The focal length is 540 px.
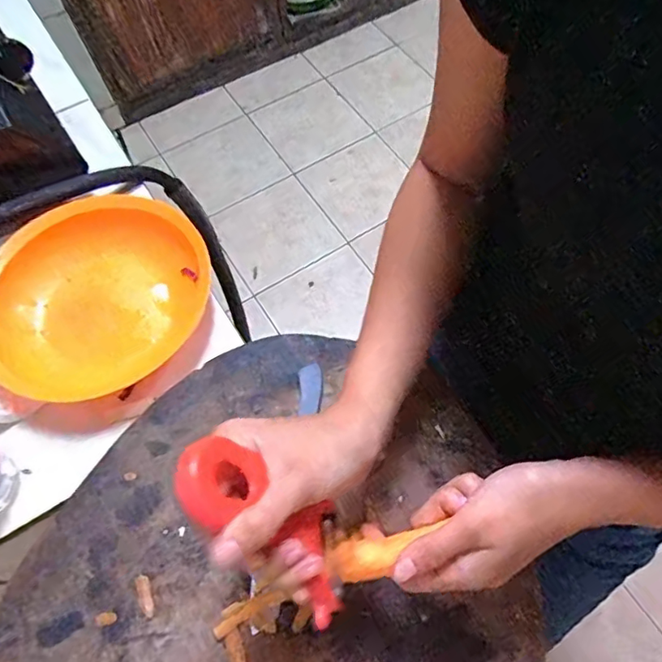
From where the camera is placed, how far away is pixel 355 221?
1.51 metres

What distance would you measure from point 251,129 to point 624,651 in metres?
1.60

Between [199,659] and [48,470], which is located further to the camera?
[48,470]

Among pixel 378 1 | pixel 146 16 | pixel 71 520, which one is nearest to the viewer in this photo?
pixel 71 520

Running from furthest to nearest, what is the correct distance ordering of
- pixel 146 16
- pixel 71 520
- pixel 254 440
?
pixel 146 16 > pixel 71 520 > pixel 254 440

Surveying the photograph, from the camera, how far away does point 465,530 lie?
0.906 feet

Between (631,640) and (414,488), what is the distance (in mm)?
982

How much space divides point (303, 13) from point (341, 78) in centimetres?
22.9

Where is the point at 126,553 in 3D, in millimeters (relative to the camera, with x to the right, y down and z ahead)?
(-142, 156, 397)

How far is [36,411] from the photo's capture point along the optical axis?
0.49m

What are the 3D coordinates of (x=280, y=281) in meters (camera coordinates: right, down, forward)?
(-0.131, -0.132, 1.445)

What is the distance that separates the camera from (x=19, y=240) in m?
0.52

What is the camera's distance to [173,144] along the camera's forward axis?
1640 millimetres

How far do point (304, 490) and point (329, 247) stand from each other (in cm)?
126.2

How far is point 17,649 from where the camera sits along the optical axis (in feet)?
1.24

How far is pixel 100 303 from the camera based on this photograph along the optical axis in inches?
21.50

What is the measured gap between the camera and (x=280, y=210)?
1538mm

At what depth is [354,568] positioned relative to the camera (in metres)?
0.30

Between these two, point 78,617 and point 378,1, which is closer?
point 78,617

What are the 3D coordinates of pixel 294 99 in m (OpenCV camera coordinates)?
(-0.112, -0.743, 1.716)

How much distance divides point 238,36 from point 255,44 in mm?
61

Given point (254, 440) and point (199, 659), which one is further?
point (199, 659)

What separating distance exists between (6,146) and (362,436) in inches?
17.77
